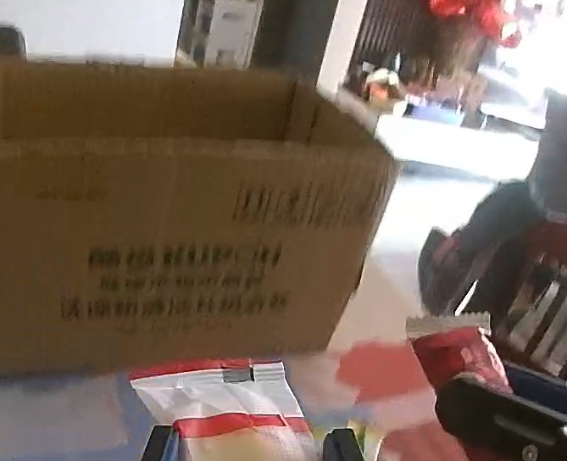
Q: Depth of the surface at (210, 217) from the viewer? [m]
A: 0.25 m
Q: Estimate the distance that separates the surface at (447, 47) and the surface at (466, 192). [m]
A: 0.79 m
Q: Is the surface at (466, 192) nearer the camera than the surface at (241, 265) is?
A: nope
